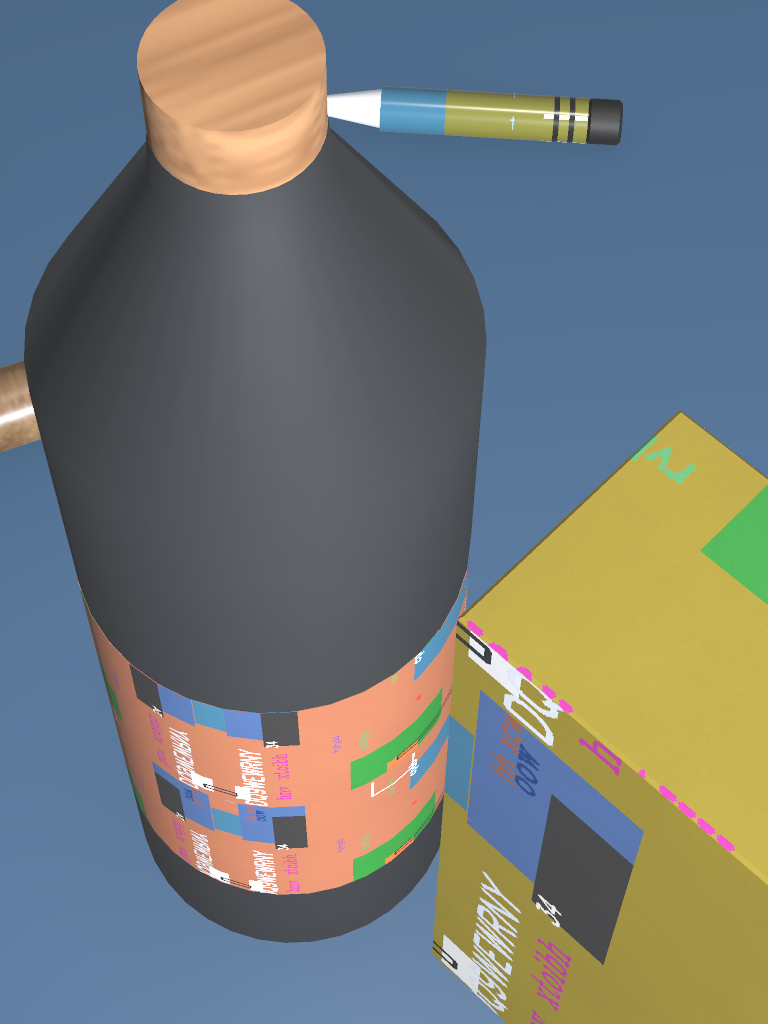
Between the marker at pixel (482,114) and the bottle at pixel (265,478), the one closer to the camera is the bottle.
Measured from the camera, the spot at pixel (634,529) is 42 centimeters away.
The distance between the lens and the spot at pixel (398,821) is 54 centimeters.
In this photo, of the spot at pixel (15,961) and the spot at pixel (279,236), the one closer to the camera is the spot at pixel (279,236).
